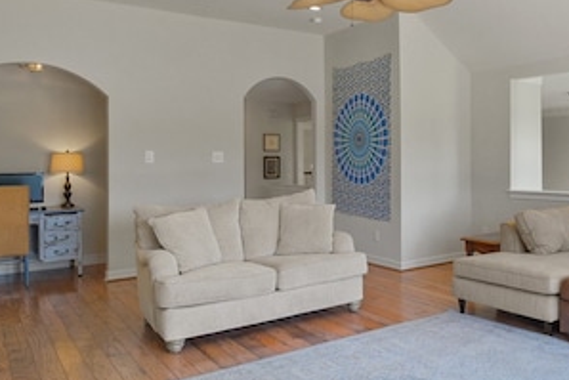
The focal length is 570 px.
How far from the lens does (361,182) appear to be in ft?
21.3

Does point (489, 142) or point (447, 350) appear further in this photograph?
point (489, 142)

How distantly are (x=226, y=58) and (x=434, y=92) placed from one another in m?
2.34

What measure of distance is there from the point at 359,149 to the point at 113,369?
12.2ft

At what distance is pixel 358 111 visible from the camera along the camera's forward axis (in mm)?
6481

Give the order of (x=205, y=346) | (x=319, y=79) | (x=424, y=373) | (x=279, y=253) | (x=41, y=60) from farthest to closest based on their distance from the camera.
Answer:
(x=319, y=79) > (x=41, y=60) > (x=279, y=253) > (x=205, y=346) > (x=424, y=373)

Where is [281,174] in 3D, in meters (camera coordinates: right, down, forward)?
(0.03, -0.27, 9.91)

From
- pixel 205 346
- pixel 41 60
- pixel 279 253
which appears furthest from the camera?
pixel 41 60

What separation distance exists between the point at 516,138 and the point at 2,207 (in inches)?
202

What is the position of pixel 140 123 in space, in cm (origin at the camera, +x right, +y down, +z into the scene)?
(-138, -69, 619)

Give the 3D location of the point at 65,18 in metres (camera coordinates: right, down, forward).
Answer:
(-1.96, -1.63, 5.84)

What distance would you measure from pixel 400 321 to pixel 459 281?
55cm

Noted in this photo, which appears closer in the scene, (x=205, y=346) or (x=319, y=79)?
(x=205, y=346)

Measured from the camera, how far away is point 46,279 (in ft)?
21.0

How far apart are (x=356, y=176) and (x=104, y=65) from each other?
2817mm

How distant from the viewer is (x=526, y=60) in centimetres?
547

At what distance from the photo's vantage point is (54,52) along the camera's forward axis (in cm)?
582

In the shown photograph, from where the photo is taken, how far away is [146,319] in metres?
4.44

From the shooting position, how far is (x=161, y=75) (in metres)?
6.25

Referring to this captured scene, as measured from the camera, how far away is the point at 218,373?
3.41 m

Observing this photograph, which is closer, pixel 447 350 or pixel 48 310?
pixel 447 350

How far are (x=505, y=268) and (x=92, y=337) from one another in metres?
2.86

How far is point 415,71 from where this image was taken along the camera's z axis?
5.90 meters
